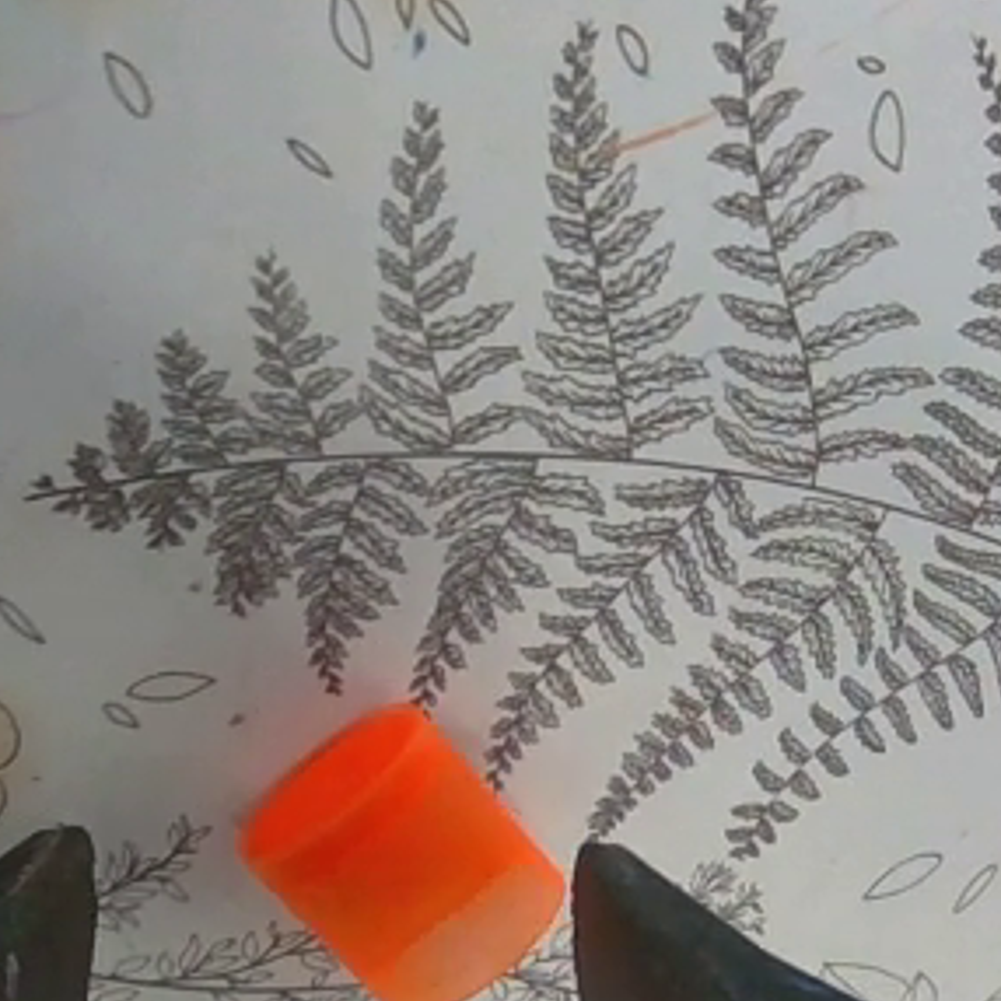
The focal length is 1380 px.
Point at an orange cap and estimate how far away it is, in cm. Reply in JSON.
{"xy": [386, 845], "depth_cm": 15.1}
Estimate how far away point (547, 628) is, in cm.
16.1
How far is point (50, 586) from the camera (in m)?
0.143
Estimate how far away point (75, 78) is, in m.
0.124
